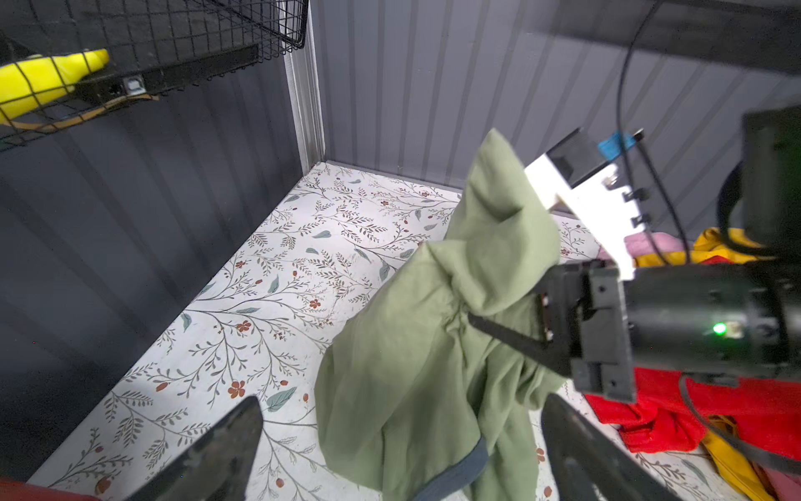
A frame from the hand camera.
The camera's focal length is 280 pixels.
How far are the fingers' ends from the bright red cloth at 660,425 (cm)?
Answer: 36.5
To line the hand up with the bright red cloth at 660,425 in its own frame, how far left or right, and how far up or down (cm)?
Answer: right by 27.9, down by 20.1
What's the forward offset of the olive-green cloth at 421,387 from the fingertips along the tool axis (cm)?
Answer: 8.9
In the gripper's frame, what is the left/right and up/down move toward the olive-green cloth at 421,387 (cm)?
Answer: right by 1.8, down by 9.9
